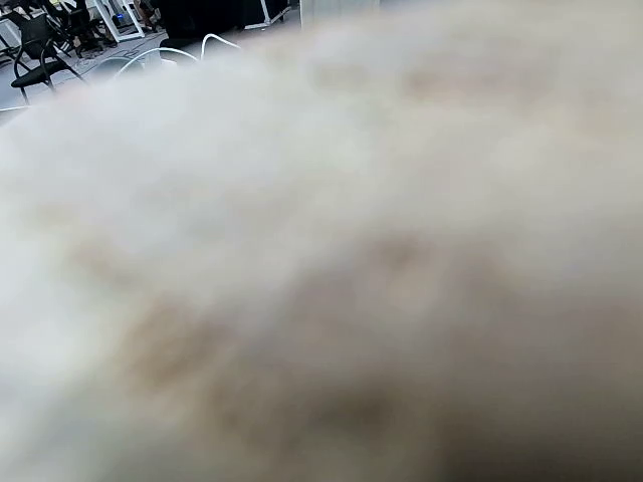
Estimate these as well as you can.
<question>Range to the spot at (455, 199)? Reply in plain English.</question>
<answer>The spot at (455, 199) has a depth from the camera of 10.0 cm.</answer>
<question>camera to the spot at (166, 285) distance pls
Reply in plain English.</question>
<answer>In camera coordinates, the spot at (166, 285) has a depth of 9.4 cm.</answer>
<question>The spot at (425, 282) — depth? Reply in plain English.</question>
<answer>The depth of the spot at (425, 282) is 8.2 cm.</answer>
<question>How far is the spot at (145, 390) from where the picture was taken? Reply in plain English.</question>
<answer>Relative to the camera, the spot at (145, 390) sits at a depth of 7.5 cm.</answer>
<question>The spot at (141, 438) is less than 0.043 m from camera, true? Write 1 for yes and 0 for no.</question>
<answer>0</answer>
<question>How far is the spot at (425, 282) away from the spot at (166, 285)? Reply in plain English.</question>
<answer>Straight-line distance, the spot at (425, 282) to the spot at (166, 285): 7.7 cm.</answer>
